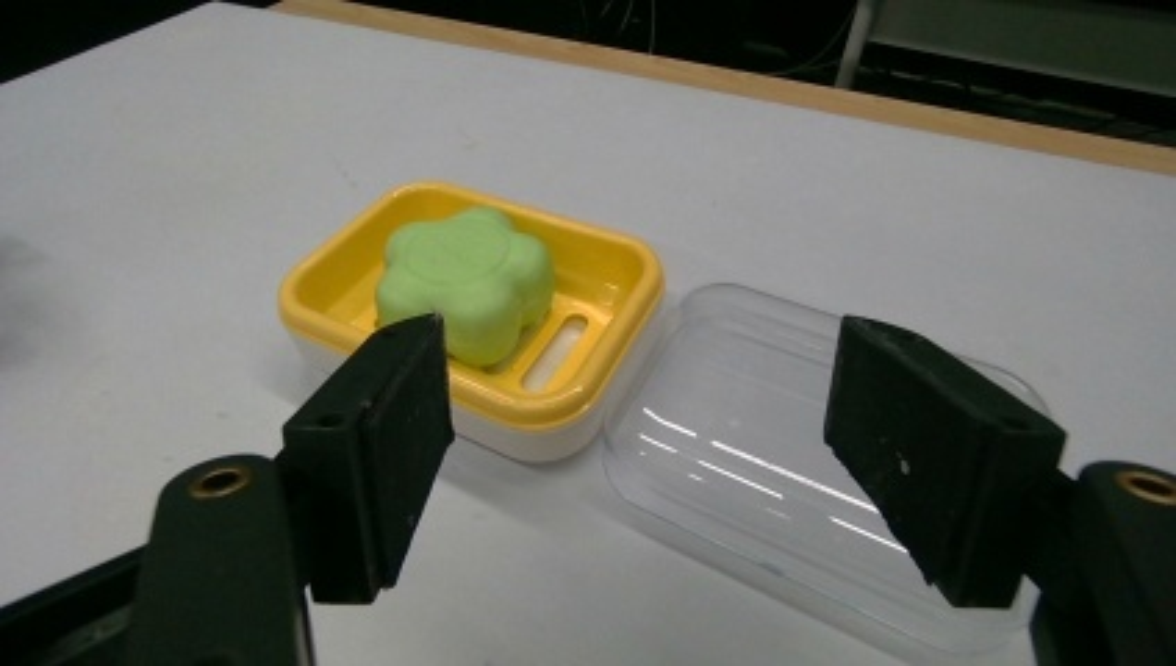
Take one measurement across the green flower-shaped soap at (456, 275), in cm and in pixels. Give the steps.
Physical size ≈ 6.4 cm
Endpoints: (386, 244), (546, 315)
Apparent size = √((546 - 386)² + (315 - 244)²) = 175 px
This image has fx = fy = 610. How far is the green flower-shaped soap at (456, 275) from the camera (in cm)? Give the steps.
Distance = focal length · physical size / apparent size = 610 · 6.4 / 175 = 22.3 cm
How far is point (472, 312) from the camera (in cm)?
20.1
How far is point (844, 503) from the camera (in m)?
0.194
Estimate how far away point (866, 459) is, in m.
0.088
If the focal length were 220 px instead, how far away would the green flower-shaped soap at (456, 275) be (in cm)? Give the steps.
Distance = focal length · physical size / apparent size = 220 · 6.4 / 175 = 8.0 cm
